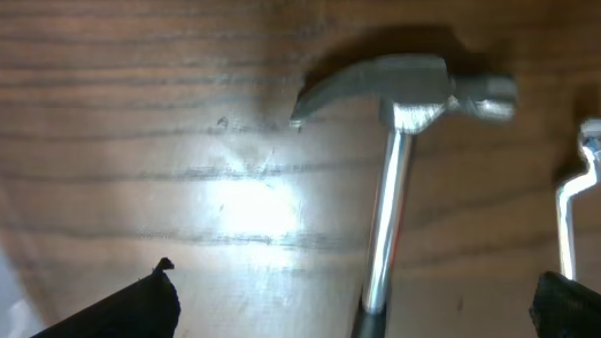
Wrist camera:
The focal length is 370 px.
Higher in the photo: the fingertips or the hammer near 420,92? The hammer near 420,92.
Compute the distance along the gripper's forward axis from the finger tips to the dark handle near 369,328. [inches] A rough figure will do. 2 inches.
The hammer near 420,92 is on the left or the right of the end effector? Right.
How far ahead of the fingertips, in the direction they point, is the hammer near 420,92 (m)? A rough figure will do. 0.04 meters.
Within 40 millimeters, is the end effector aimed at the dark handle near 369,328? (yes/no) No.
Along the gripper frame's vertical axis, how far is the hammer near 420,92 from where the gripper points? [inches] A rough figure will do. Up: 2 inches.
